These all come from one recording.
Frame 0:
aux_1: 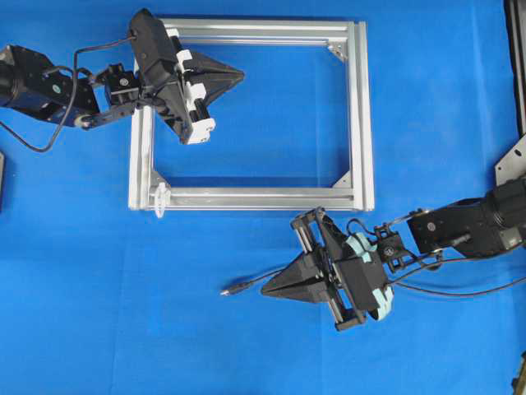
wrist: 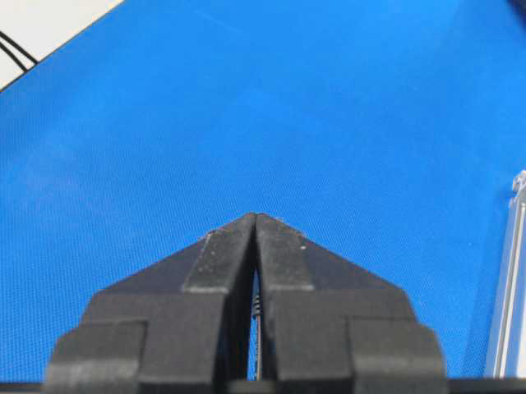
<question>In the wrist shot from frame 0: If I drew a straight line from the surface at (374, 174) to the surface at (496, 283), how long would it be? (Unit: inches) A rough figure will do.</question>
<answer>4 inches</answer>
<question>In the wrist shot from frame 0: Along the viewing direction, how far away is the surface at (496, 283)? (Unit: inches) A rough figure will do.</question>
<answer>11 inches</answer>
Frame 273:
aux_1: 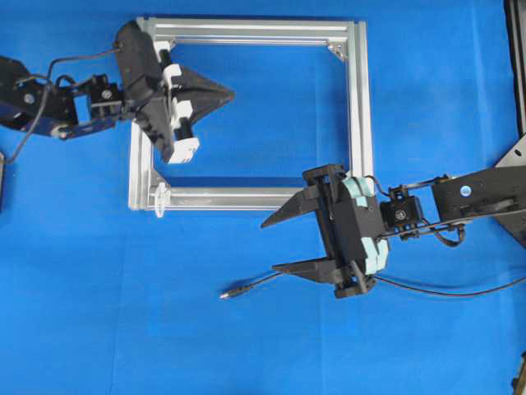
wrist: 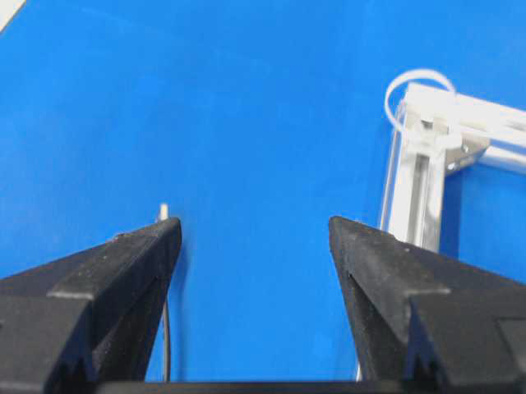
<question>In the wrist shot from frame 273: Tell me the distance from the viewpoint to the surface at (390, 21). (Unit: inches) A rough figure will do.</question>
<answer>17 inches</answer>
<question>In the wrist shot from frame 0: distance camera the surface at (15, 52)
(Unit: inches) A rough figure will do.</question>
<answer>13 inches</answer>
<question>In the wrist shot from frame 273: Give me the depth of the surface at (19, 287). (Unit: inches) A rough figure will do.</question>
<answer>4 inches</answer>
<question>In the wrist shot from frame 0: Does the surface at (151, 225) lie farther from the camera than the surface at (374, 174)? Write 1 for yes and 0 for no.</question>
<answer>0</answer>
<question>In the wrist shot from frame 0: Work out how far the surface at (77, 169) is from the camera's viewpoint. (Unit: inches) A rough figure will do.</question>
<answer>11 inches</answer>
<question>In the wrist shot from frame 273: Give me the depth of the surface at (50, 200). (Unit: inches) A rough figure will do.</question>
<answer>12 inches</answer>
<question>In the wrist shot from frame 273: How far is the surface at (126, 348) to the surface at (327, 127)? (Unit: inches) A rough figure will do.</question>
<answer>11 inches</answer>
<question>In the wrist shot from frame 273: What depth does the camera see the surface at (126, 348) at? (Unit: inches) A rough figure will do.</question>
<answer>5 inches</answer>
